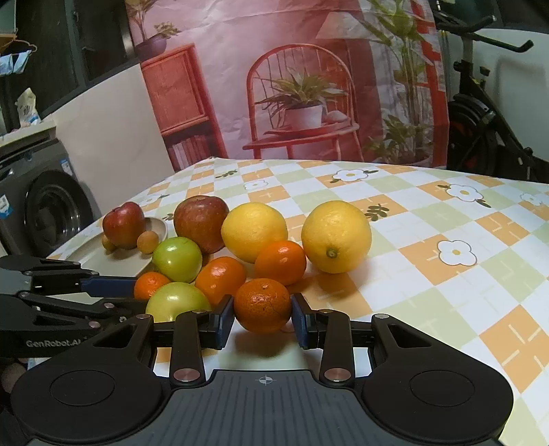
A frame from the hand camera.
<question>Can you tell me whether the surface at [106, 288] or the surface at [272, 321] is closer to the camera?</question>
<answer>surface at [272, 321]</answer>
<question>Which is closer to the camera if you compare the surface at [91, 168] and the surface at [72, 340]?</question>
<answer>surface at [72, 340]</answer>
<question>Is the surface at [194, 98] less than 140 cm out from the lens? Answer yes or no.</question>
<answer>Yes.</answer>
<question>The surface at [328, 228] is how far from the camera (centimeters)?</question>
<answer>17.8</answer>
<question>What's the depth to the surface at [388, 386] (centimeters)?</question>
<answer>4.9</answer>
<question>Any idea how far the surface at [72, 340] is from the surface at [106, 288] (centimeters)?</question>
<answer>8.9</answer>
